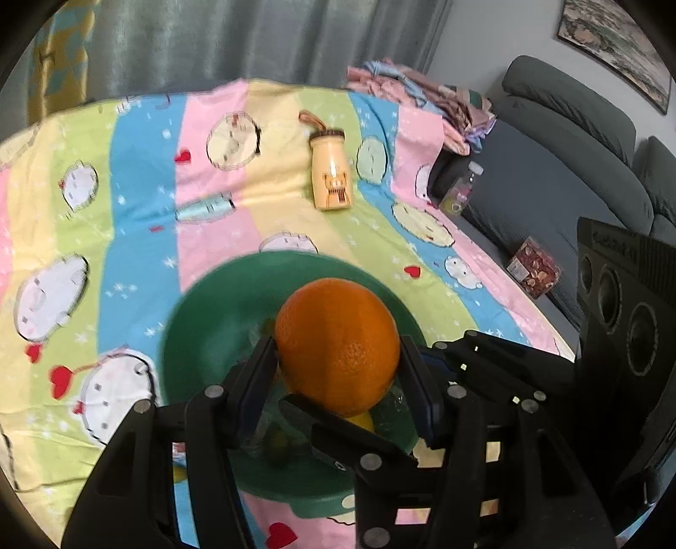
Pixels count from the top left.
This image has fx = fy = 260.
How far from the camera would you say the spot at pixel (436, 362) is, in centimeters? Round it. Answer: Close to 12 cm.
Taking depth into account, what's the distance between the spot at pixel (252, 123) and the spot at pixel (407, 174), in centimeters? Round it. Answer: Looks like 39 cm.
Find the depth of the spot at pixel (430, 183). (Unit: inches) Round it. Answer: I'd estimate 29 in.
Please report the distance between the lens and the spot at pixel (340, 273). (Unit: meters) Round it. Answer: 0.24 m.
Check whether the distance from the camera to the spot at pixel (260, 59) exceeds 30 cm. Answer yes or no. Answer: yes
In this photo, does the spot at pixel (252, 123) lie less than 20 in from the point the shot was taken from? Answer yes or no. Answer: yes
